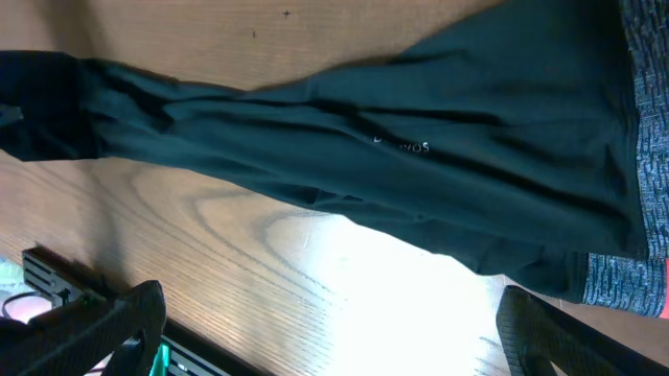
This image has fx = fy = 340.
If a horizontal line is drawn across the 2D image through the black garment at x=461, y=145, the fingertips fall below it.
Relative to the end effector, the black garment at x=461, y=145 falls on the right.
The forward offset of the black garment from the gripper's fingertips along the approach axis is 15.2 centimetres.
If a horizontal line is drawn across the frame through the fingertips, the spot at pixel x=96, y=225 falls above it.
